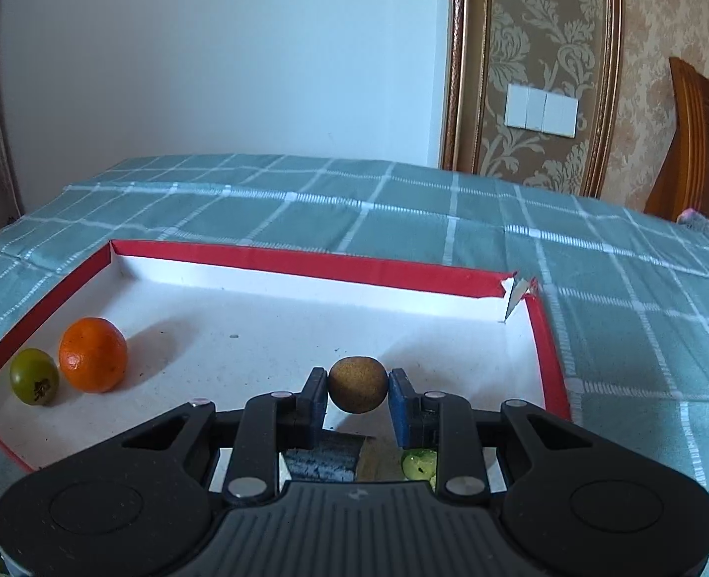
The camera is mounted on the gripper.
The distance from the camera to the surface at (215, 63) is 0.660 meters.
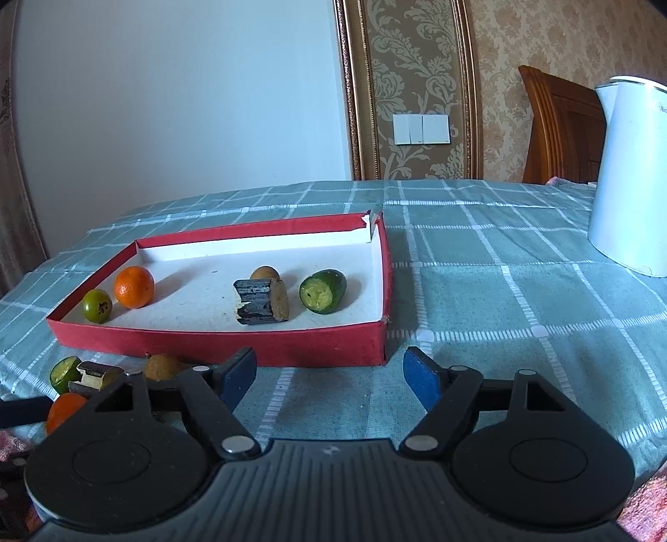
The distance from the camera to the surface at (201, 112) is 0.776 meters.
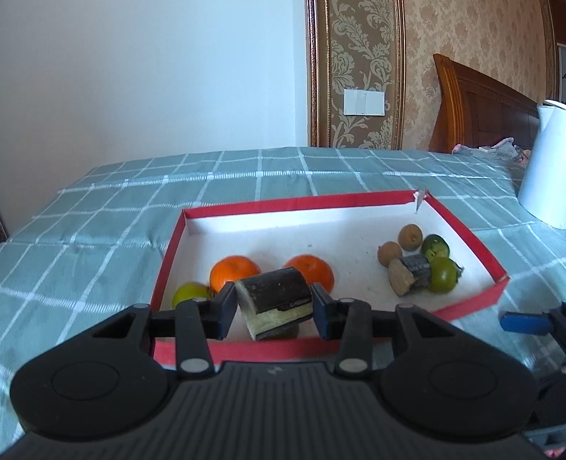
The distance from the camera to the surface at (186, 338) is 0.073 meters.
